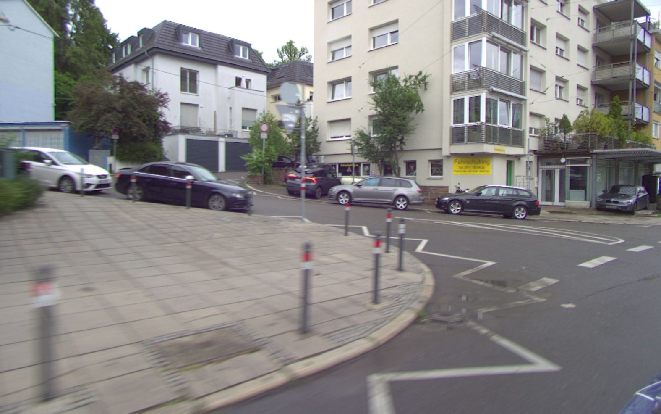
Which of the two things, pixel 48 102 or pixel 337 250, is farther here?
pixel 48 102

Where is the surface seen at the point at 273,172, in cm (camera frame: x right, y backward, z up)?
(-364, -2653, 215)

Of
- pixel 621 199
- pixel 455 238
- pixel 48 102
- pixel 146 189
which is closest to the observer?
pixel 455 238

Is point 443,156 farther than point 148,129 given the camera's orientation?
No

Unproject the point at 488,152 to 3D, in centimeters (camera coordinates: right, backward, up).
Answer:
(861, -2306, 286)

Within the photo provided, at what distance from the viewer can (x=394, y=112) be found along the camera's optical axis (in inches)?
908

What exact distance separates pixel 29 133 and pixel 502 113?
28.4m

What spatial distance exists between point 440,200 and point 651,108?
24807 mm

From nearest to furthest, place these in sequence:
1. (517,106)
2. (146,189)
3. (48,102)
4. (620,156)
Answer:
(146,189) < (517,106) < (620,156) < (48,102)

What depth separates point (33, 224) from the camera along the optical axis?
866 cm

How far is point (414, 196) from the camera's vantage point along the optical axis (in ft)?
62.2

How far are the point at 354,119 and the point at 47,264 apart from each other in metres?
23.8

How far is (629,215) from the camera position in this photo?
863 inches

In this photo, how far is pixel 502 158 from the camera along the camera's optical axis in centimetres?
2353

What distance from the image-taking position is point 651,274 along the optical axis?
732 centimetres

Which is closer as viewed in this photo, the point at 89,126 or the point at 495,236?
the point at 495,236

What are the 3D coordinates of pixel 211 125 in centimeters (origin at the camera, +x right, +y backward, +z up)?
(-1108, -3809, 731)

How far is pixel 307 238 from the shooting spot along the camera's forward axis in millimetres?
9122

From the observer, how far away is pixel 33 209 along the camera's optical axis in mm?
9865

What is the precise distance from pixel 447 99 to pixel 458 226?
1197 centimetres

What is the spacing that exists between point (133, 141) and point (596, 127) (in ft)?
93.6

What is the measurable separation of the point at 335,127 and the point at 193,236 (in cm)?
2235

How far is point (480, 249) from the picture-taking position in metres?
9.32
